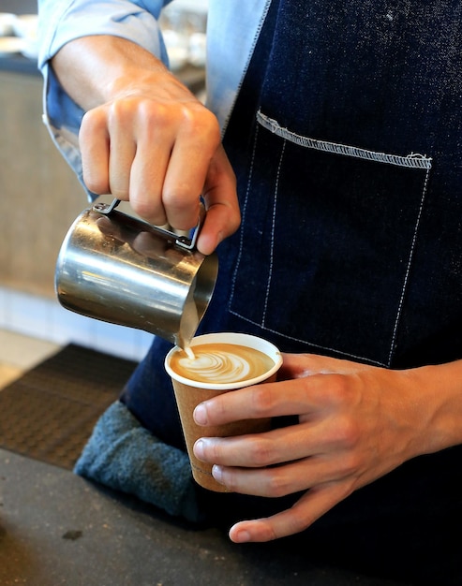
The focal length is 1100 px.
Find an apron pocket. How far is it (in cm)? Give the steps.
Pixel: (328, 241)
Edge pixels: (320, 140), (334, 352)
Span in pixels = √((334 − 320)² + (352 − 140)²) = 212 px
Physical span ≈ 16.0 cm
Depth = focal length × physical span ÷ span in pixels = 1100 × 16.0 ÷ 212 = 83.0 cm
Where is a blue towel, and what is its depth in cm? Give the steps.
Pixel: (139, 463)
Edge pixels: (93, 431), (201, 516)
Span in pixels = √((201 − 93)² + (516 − 431)²) = 137 px
Physical span ≈ 10.7 cm
Depth = focal length × physical span ÷ span in pixels = 1100 × 10.7 ÷ 137 = 85.9 cm
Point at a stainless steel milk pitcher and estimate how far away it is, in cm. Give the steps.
Pixel: (134, 274)
Edge pixels: (61, 246), (207, 302)
Span in pixels = √((207 − 61)² + (302 − 246)²) = 156 px
Physical span ≈ 10.0 cm
Depth = focal length × physical span ÷ span in pixels = 1100 × 10.0 ÷ 156 = 70.5 cm
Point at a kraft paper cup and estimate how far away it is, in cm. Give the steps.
Pixel: (210, 390)
Edge pixels: (193, 475), (240, 334)
Span in pixels = √((240 − 193)² + (475 − 334)²) = 149 px
Physical span ≈ 9.5 cm
Depth = focal length × physical span ÷ span in pixels = 1100 × 9.5 ÷ 149 = 70.1 cm
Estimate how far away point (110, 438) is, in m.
0.890
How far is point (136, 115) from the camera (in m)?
0.693
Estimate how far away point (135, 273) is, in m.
0.695
